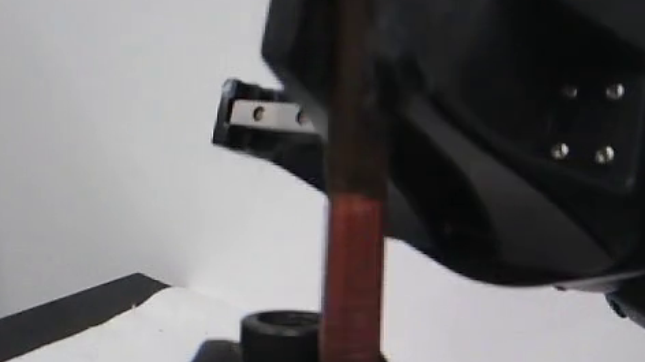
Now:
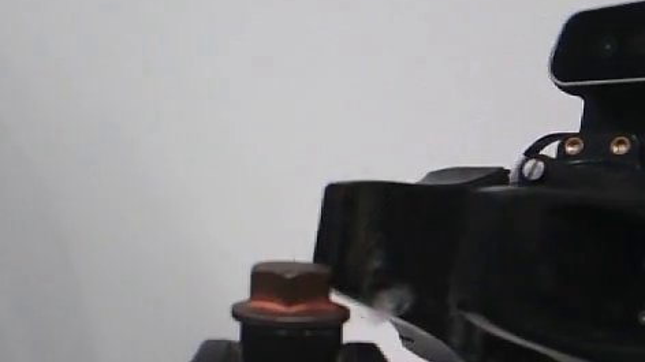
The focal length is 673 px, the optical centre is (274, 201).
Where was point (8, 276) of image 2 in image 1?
out of view
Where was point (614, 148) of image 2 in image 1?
moved
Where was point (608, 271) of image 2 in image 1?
moved
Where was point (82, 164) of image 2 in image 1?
out of view
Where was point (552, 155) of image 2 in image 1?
moved
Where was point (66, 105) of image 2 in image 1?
out of view
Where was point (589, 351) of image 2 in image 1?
on the gripper
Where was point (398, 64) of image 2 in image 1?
out of view
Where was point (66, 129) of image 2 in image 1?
out of view
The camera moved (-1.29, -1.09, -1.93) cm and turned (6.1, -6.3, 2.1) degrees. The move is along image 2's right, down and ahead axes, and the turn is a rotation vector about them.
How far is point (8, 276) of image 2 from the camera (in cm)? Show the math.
Match in image 1: out of view, so can't triangulate
Depth ≈ 113.8 cm
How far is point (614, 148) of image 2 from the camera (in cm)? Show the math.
Match in image 1: it moved, so can't triangulate
Depth ≈ 18.4 cm
